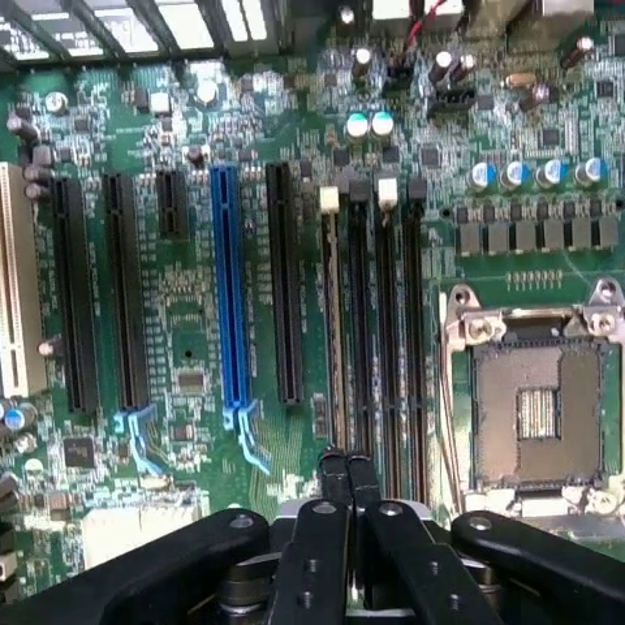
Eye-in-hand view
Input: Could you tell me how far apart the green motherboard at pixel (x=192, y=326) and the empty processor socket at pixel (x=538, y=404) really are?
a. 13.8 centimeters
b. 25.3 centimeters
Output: a.
